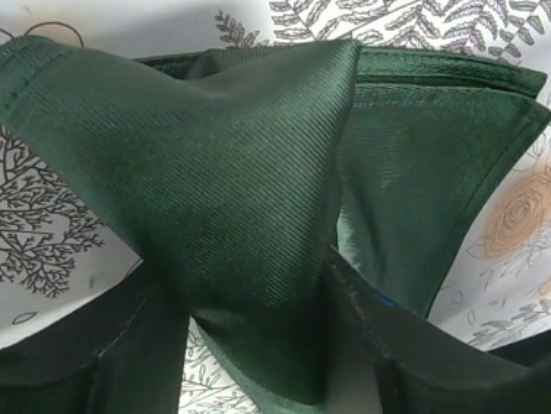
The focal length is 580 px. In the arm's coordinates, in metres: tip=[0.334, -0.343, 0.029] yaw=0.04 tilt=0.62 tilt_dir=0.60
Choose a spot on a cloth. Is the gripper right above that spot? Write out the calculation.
Cloth: pixel (228, 161)
Going straight down, the gripper lands at: (230, 233)
Error right in the image ≈ -0.016 m
Error up in the image ≈ 0.043 m
Image right, in the arm's axes = (cos(yaw), sin(yaw)) = (cos(0.04), sin(0.04)) = (0.999, 0.040)
Image up, in the arm's axes = (-sin(yaw), cos(yaw)) = (-0.040, 0.999)
Move = error right * image right + error up * image up = -0.016 * (0.999, 0.040) + 0.043 * (-0.040, 0.999) = (-0.018, 0.042) m
New position = tip + move = (0.334, -0.343) + (-0.018, 0.042) = (0.316, -0.301) m
Distance to move = sqrt((-0.018)^2 + 0.042^2) = 0.046 m
Lined up (within 0.02 m)? 0.046 >= 0.02, so no
